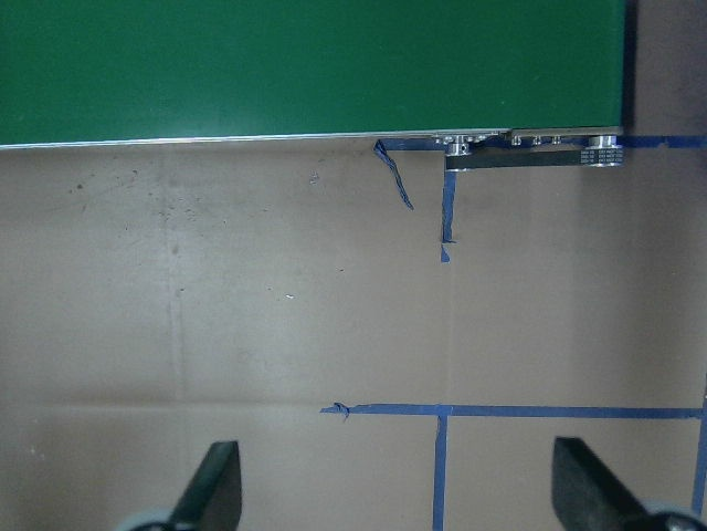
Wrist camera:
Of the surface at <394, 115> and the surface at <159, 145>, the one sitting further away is the surface at <159, 145>.
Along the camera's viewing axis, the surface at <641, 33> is 0.414 m out.
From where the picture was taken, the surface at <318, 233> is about 0.452 m away.
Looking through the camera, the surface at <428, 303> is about 0.458 m away.
